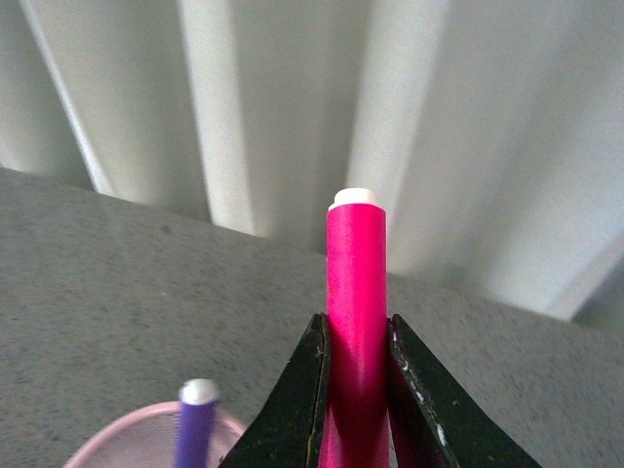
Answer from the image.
Estimate how far from the lens pixel x=542, y=292 is.

about 34.2 centimeters

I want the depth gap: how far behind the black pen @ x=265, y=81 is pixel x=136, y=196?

I'd need a view that shows the black pen, and this one doesn't.

